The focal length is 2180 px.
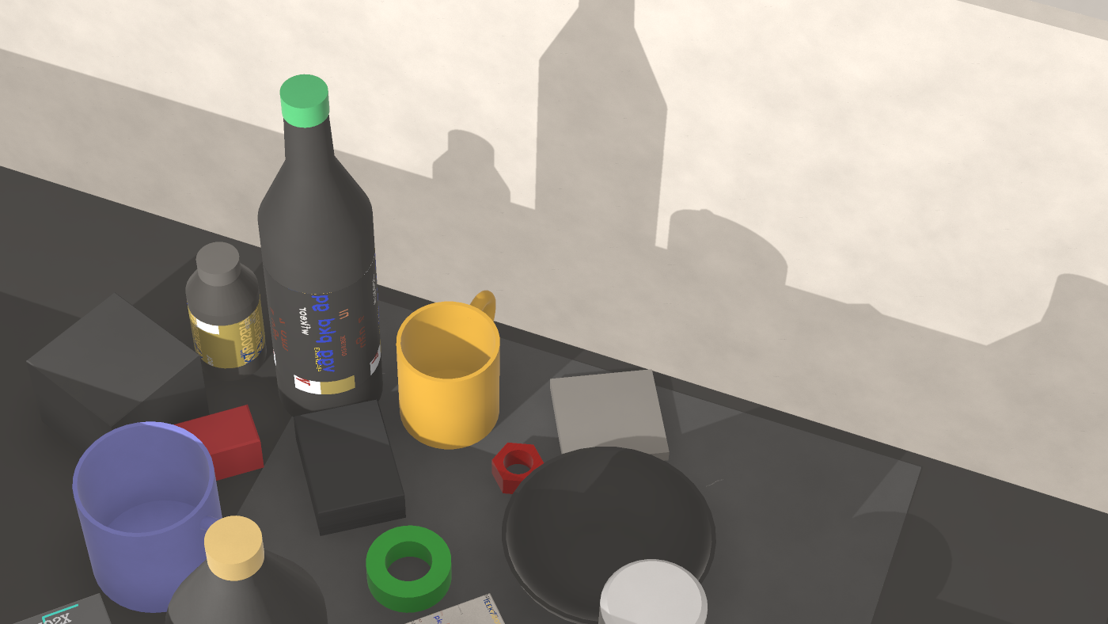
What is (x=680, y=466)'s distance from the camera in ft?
5.081

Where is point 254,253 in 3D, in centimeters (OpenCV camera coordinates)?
(-22.9, -4.5, 166.7)

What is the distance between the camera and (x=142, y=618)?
1460 millimetres

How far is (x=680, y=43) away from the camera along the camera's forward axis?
5.612 feet

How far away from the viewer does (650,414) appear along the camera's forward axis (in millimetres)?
1565

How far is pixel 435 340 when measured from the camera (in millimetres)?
1565

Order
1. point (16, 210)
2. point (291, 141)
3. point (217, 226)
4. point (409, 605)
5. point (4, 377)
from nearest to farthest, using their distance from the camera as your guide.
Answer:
point (291, 141), point (409, 605), point (4, 377), point (16, 210), point (217, 226)

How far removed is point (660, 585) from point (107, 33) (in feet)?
2.894

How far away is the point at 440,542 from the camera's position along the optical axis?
1481mm

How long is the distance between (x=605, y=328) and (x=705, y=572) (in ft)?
1.916

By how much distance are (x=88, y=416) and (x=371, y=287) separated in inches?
8.42

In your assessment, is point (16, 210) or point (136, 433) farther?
point (16, 210)

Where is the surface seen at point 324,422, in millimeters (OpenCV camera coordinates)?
(-161, 77, 1530)

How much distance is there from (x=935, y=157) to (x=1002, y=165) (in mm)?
52

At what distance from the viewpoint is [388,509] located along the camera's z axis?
1501 mm

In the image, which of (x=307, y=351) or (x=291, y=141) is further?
(x=307, y=351)

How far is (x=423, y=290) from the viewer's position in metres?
2.071

